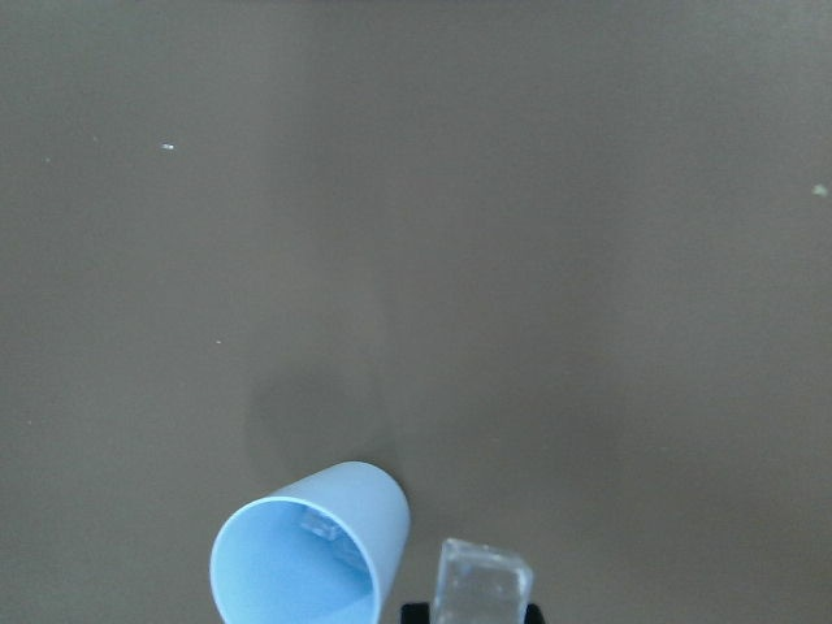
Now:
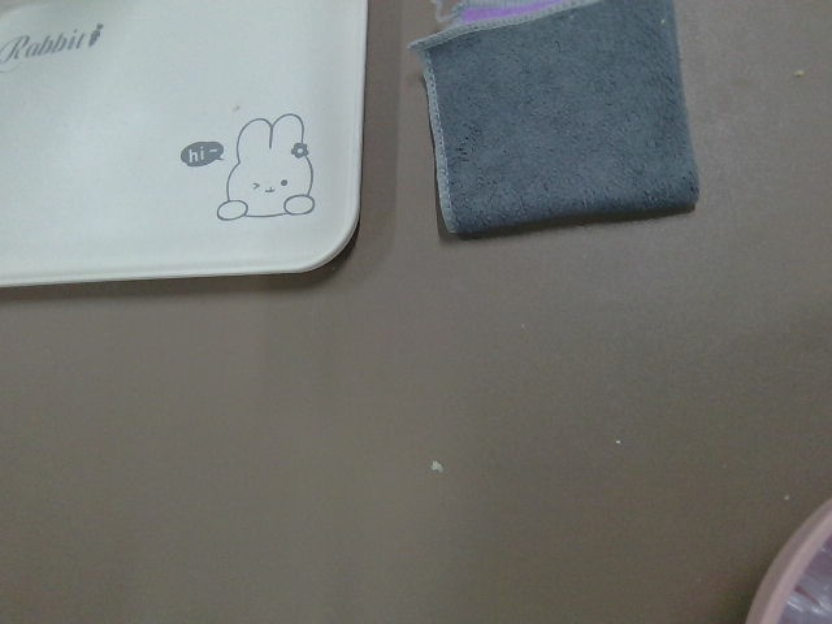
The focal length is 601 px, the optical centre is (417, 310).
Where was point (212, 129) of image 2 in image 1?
out of view
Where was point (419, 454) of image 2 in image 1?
[801, 175]
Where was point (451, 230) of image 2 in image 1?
out of view
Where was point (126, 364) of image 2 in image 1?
[434, 64]
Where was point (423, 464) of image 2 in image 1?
[805, 186]
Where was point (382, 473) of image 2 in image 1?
[753, 194]
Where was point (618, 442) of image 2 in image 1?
out of view
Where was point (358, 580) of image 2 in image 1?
[714, 300]
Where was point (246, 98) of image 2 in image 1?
out of view
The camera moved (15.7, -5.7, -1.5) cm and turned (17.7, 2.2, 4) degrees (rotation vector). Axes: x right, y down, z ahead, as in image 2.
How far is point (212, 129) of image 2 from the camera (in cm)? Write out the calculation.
Same point in image 1: out of view, so can't triangulate
Depth ≈ 36.4 cm
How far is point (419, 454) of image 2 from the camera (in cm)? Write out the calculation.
Same point in image 1: (801, 175)
Lens distortion: small
Corrected for the turn = (801, 175) rotated by (-17.7, -2.2, -4) degrees = (756, 339)
Parallax in x = 756 − 419 = 337 px
Pixels from centre = 756 − 417 = 339 px
Depth = (focal length × move right − pixels from centre × move ahead) ÷ parallax = (601 × 15.7 − 339 × (-1.5)) ÷ 337 = (9435.7 − (-508.5)) ÷ 337 = 9944.2 ÷ 337 = 29.5 cm
